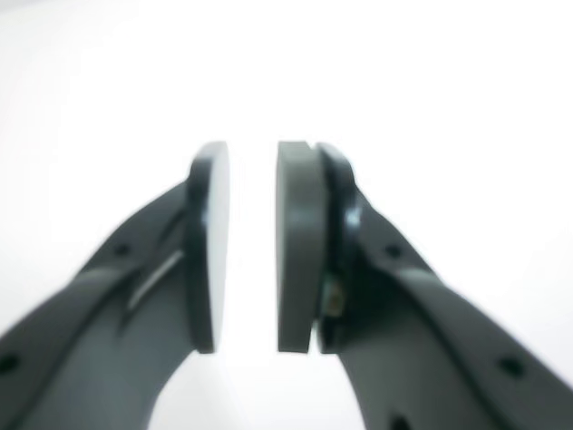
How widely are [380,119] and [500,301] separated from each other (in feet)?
0.45

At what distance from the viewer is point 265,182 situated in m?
0.29

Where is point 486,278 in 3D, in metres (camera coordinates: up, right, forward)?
(-0.029, 0.092, 0.233)

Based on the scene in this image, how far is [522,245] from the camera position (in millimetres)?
241

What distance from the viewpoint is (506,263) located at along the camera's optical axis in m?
0.24

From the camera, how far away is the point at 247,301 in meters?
0.25

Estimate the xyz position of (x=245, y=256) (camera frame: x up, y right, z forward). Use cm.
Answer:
(-2.2, -2.2, 26.3)

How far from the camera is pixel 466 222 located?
0.25 m

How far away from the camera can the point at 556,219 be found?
24.7 cm

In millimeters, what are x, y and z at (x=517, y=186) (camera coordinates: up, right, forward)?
(15, 120, 262)

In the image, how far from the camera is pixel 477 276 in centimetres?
23.4

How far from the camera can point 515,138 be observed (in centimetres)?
28.3

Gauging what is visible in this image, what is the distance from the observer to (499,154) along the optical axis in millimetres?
277
